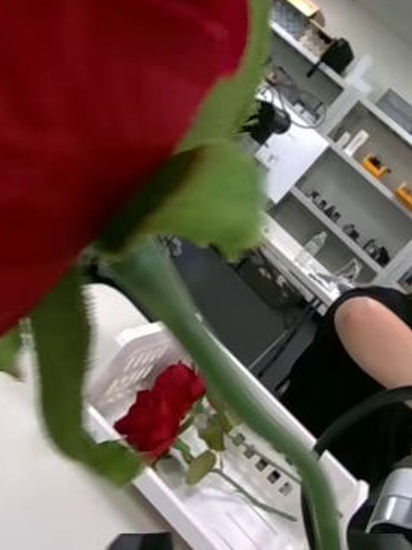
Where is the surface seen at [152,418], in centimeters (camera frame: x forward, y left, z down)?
(71.4, 6.3, 17.1)

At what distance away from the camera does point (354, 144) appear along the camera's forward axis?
5775 mm

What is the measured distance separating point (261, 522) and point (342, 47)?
5.771m

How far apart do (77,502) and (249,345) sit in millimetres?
3393

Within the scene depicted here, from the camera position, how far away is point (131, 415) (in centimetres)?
71.5

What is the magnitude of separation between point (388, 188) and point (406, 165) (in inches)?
11.21

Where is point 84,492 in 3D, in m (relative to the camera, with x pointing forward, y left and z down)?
(0.629, 0.124, 0.225)

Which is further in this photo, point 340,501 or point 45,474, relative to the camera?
point 340,501

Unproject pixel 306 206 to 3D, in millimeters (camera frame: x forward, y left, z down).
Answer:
(5958, -1033, -710)

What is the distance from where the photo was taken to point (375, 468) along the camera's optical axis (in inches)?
46.70

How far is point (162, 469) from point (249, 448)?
0.182 m

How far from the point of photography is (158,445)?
2.290ft

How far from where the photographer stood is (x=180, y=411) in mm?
757

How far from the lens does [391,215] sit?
223.56 inches

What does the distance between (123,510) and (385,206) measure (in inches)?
215.63

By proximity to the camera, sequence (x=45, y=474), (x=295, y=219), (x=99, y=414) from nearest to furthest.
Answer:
(x=45, y=474), (x=99, y=414), (x=295, y=219)

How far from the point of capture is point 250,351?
12.824ft

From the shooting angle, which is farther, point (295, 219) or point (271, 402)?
point (295, 219)

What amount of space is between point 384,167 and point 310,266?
3.017 m

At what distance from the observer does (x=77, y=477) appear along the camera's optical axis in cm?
63.8

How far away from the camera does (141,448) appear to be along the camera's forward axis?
0.697 m

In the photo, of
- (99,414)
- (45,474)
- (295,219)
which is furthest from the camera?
(295,219)
